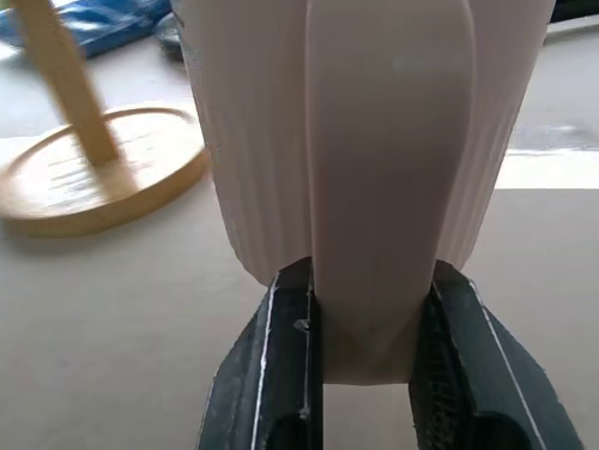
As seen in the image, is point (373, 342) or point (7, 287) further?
point (7, 287)

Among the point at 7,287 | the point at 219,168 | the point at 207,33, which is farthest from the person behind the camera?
the point at 7,287

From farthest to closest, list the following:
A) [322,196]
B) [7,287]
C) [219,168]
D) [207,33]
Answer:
[7,287]
[219,168]
[207,33]
[322,196]

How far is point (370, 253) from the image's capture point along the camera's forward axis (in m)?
0.065

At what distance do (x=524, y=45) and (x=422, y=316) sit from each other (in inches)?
2.04

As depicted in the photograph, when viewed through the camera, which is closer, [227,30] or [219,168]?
[227,30]

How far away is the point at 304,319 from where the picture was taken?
0.218 ft

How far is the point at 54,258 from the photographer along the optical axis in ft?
0.768

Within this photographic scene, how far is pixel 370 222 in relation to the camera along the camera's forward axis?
62 millimetres

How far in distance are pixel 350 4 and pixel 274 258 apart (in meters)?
0.063

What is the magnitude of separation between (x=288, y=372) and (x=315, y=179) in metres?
0.025

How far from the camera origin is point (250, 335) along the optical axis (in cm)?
6.7

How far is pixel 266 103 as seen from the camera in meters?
0.082

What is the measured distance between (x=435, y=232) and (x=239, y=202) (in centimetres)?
5.4

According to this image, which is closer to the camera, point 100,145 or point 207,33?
point 207,33

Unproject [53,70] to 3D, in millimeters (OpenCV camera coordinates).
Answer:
(-128, -81, 246)

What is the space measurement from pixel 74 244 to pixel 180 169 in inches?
2.60

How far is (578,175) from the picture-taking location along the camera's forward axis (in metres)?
0.219

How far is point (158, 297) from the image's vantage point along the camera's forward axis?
19.7cm

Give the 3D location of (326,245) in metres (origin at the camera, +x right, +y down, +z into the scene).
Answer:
(0.004, 0.003, 0.065)

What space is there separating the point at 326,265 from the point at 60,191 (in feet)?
0.777

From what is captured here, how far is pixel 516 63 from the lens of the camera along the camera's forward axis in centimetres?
8.4

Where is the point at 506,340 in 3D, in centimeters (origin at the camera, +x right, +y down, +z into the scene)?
(2.8, 1.6, 6.4)
